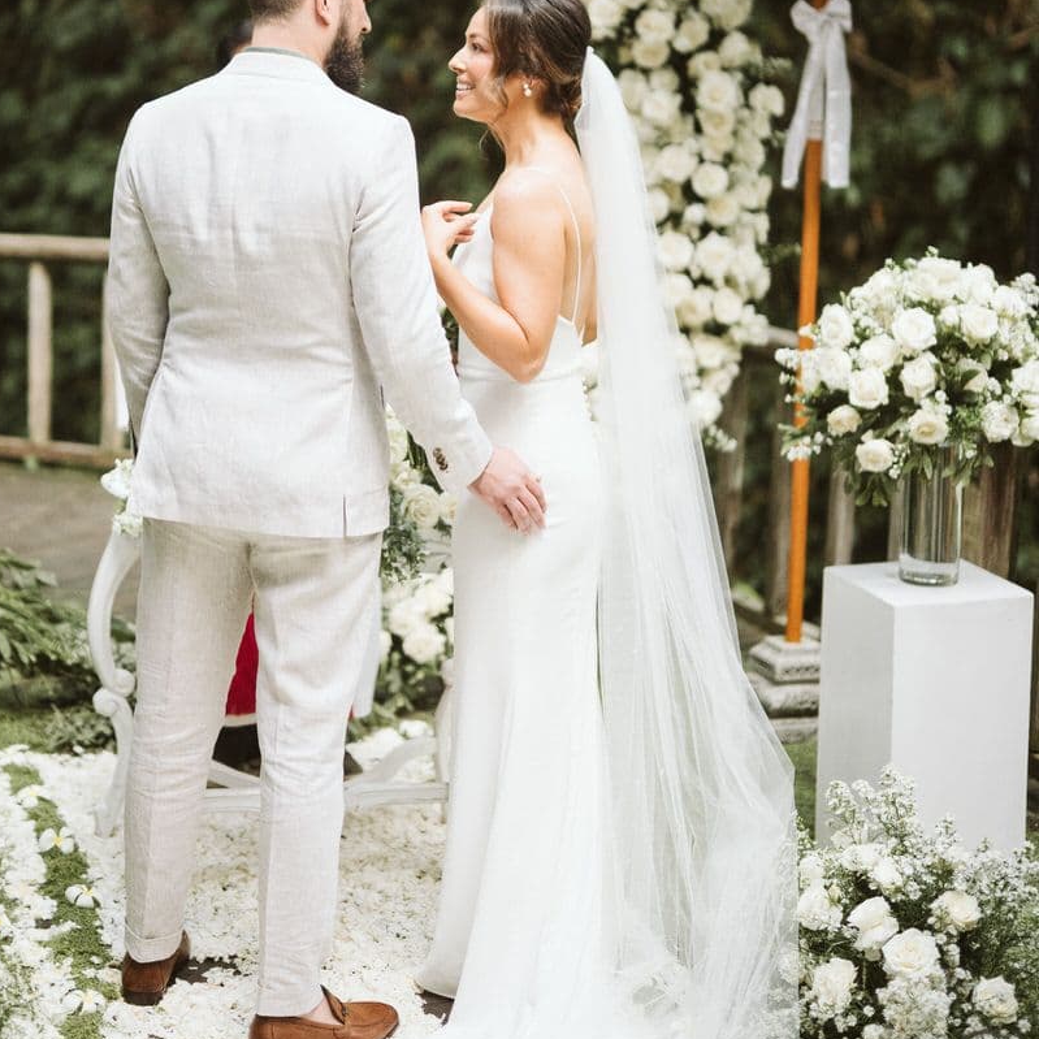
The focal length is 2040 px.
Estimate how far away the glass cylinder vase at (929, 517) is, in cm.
385.7
